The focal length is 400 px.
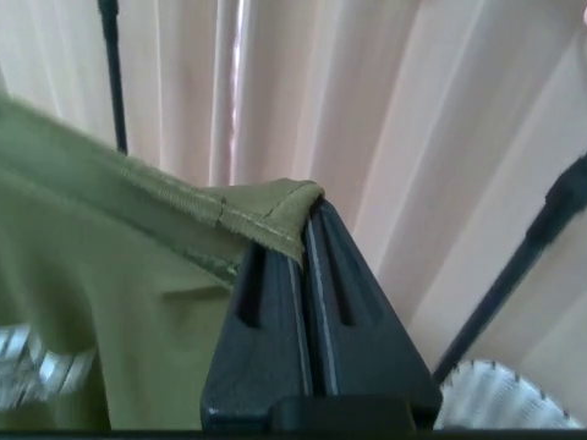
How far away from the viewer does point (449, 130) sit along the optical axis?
0.600m

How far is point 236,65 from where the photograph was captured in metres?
0.715

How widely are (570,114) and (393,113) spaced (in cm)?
21.9

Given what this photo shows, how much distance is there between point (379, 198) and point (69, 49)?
2.566 feet

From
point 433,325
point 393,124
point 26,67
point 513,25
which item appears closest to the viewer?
point 513,25

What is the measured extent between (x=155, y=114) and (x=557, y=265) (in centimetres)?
83.3

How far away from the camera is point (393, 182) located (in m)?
0.692

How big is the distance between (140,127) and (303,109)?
457mm

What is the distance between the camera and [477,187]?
613mm

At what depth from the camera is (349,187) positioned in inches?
28.47

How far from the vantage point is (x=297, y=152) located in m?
0.761

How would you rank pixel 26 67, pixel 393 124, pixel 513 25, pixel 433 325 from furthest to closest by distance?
pixel 26 67 > pixel 433 325 > pixel 393 124 > pixel 513 25

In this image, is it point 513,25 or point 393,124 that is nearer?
point 513,25

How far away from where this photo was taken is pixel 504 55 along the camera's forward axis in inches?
20.28

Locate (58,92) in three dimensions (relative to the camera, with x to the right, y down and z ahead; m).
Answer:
(-0.628, -0.341, 1.013)

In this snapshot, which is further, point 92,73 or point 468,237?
point 92,73

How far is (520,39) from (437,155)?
185 mm

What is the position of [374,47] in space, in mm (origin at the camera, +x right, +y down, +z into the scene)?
(113, -242, 564)

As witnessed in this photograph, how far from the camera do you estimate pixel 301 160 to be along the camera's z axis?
76.7 centimetres

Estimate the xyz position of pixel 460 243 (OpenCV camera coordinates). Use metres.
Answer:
(0.274, 0.040, 0.674)

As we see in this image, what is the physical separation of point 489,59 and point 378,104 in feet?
0.503

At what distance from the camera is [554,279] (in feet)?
2.054
